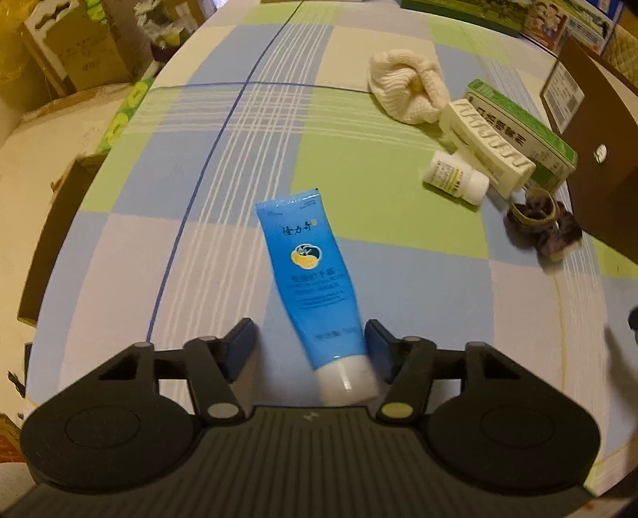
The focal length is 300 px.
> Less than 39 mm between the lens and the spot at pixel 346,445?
no
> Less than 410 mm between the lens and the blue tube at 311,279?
yes
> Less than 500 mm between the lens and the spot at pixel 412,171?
yes
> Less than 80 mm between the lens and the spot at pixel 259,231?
no
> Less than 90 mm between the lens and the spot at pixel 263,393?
no
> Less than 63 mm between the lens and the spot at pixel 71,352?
no
